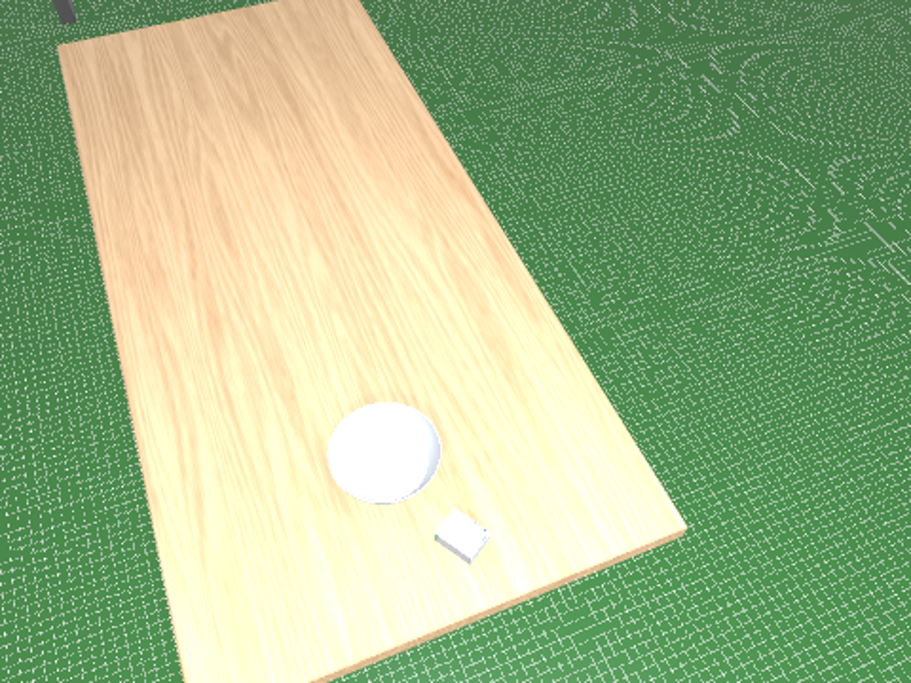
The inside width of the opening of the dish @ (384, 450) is 13.2 cm.
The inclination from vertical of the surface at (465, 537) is 89 deg.
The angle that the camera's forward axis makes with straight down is 37 deg.
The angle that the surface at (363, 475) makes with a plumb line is 90 deg.
